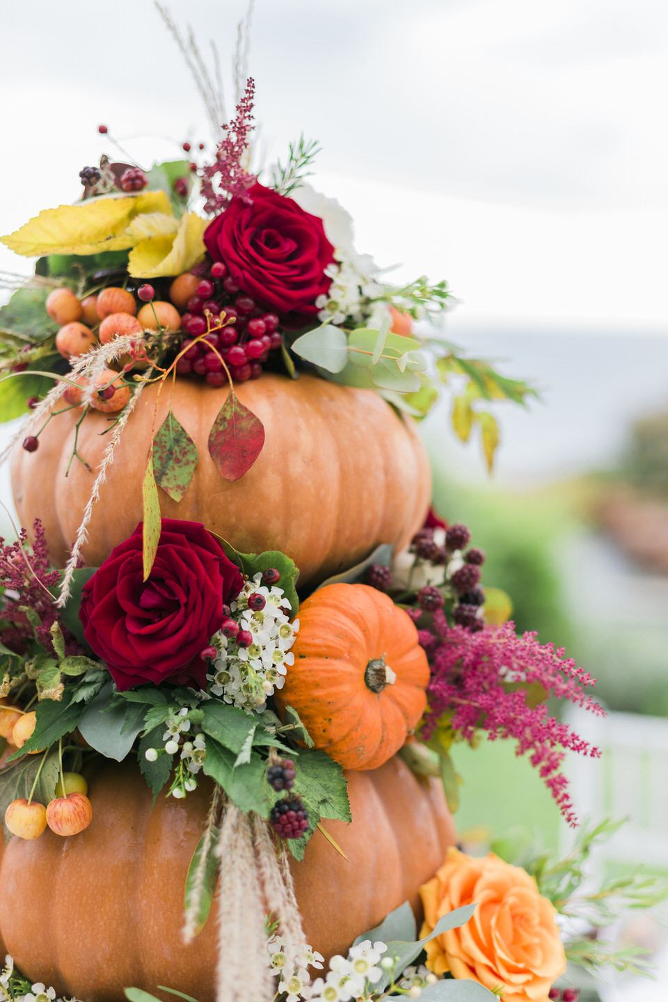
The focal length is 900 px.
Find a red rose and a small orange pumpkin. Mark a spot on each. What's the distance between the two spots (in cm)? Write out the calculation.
Red rose: pixel (159, 606), depth ≈ 43.7 cm
Small orange pumpkin: pixel (357, 674), depth ≈ 48.0 cm
Offset across the image ≈ 10.5 cm
Depth offset = 48.0 - 43.7 = 4.3 cm
Distance = √(offset across the image² + depth offset²) = √(10.5² + 4.3²) = 11.3 cm
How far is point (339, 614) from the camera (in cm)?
48.3
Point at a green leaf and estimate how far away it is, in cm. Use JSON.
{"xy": [150, 518], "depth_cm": 41.6}
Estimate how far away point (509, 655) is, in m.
0.503
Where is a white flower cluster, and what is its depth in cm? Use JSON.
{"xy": [260, 655], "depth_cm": 45.0}
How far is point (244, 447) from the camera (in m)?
0.456
